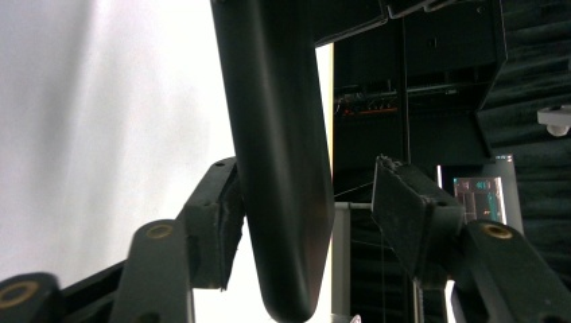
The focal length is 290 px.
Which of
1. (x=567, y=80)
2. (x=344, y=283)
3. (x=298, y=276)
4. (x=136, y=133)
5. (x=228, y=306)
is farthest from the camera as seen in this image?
(x=567, y=80)

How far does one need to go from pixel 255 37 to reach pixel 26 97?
0.329 feet

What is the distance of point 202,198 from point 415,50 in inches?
62.46

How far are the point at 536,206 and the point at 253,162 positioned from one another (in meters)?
2.257

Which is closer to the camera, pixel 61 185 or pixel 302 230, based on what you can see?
pixel 302 230

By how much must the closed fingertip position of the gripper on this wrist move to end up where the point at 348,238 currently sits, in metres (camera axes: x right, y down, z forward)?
(0.353, 0.439, 1.561)

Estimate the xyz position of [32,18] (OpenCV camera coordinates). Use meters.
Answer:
(-0.097, -0.055, 0.112)

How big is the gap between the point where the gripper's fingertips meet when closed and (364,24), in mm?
67

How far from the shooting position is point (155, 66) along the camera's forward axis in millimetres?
164

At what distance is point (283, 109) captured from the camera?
7.0cm

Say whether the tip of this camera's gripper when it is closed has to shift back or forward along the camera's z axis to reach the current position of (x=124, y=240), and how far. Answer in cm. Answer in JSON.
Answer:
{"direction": "forward", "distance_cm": 2.9}

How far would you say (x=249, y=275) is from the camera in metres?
0.240

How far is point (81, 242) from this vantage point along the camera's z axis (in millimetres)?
123

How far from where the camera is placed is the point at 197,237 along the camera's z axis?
0.227 ft

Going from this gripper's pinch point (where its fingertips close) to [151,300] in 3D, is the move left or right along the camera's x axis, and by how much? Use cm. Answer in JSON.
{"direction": "left", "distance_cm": 3.0}

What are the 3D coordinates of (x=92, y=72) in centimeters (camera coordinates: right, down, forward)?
(-8.7, -4.0, 13.1)

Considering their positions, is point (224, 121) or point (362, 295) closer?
point (224, 121)

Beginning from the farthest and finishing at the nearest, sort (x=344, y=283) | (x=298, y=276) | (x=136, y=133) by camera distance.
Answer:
1. (x=344, y=283)
2. (x=136, y=133)
3. (x=298, y=276)

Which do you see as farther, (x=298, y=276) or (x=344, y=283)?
(x=344, y=283)

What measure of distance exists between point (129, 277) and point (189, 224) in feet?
0.064

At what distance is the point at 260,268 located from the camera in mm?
71

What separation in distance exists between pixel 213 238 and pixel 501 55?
1660 mm

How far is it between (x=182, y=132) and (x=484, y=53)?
1590mm

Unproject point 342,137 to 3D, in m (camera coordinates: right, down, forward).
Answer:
(0.402, -0.160, 2.035)

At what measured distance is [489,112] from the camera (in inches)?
73.92

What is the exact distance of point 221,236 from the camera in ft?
0.231

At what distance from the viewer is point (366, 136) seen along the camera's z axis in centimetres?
196.6
